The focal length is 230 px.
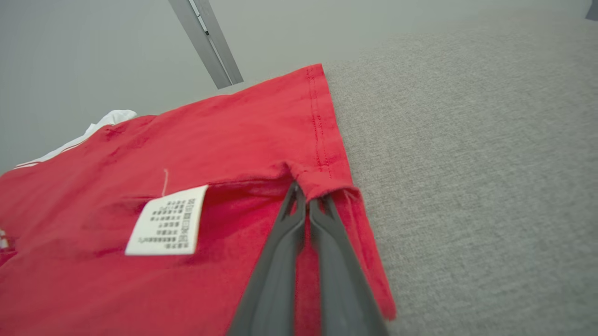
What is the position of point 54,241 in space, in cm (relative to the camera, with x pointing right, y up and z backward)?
(-17.0, -5.2, -15.2)

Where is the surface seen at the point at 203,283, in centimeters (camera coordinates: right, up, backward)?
(-4.6, -5.7, -11.1)

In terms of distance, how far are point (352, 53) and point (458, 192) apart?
0.222 meters

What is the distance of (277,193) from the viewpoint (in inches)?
5.36

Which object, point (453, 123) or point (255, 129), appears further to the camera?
point (255, 129)

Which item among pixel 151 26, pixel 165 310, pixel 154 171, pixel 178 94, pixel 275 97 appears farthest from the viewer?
pixel 178 94

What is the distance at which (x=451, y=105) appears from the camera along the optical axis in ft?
0.545

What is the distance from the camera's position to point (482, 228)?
10.5 cm

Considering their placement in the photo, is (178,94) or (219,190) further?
(178,94)

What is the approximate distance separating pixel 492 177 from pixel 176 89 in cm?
68.5

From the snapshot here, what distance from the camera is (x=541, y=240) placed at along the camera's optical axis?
0.315ft

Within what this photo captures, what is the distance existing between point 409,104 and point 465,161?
0.218 feet

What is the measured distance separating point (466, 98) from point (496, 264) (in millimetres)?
123

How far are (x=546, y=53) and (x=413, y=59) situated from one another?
0.108 meters

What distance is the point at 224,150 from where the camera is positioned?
0.183m

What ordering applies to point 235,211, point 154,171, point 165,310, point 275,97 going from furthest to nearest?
1. point 275,97
2. point 154,171
3. point 235,211
4. point 165,310

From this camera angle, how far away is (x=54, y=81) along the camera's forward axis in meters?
0.560

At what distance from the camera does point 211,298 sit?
0.105m

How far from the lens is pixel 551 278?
87mm

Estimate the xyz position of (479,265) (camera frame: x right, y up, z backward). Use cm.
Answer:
(7.7, -4.2, -9.6)

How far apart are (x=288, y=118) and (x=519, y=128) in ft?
0.510

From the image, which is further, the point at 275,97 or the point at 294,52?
the point at 294,52

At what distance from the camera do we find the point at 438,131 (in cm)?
15.1
